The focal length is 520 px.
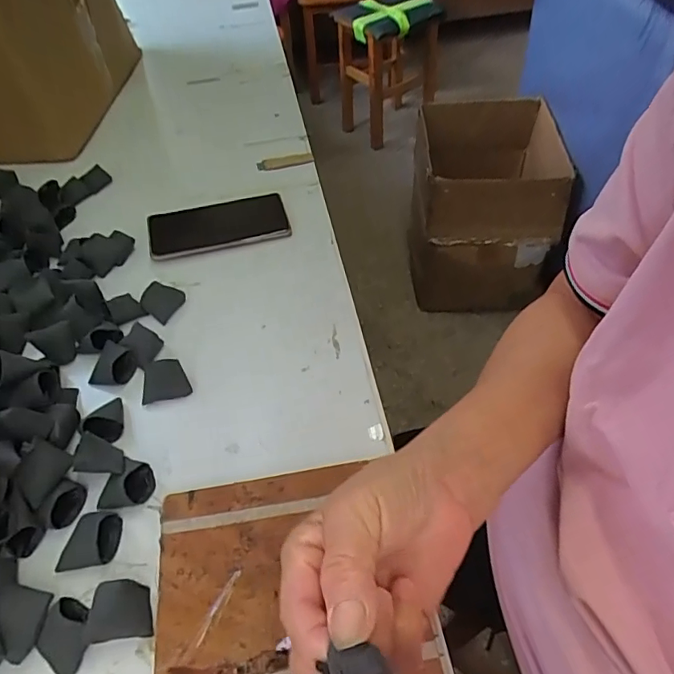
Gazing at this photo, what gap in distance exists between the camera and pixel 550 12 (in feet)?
4.305

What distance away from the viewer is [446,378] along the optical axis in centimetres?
136.0

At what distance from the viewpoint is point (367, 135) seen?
1984 millimetres

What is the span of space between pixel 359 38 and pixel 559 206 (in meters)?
0.955

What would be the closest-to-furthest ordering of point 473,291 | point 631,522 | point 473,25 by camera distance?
point 631,522, point 473,291, point 473,25

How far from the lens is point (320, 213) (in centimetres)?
61.7

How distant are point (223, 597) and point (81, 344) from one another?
29.0cm

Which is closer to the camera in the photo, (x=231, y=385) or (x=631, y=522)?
(x=631, y=522)

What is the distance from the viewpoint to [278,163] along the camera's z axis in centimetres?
69.3

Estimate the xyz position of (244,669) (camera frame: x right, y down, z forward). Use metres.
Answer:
(-0.058, 0.208, 0.324)

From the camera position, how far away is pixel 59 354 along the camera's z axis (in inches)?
19.80

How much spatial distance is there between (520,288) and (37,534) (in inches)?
49.61

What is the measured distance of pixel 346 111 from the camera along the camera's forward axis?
6.598 feet

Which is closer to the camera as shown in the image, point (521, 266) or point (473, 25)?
point (521, 266)

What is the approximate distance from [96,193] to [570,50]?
4.115 feet

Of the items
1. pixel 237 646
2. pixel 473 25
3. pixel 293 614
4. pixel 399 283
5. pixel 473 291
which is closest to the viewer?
pixel 293 614

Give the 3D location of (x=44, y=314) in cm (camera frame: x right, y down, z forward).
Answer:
(-29.4, -2.2, 51.9)

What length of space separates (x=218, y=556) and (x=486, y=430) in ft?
0.701

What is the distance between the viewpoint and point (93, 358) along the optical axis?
0.505 m

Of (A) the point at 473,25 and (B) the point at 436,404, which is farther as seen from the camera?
(A) the point at 473,25

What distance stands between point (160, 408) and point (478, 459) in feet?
1.031

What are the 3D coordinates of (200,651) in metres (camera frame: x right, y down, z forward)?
(-0.087, 0.201, 0.331)

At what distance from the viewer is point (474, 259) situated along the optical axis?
1.334 metres
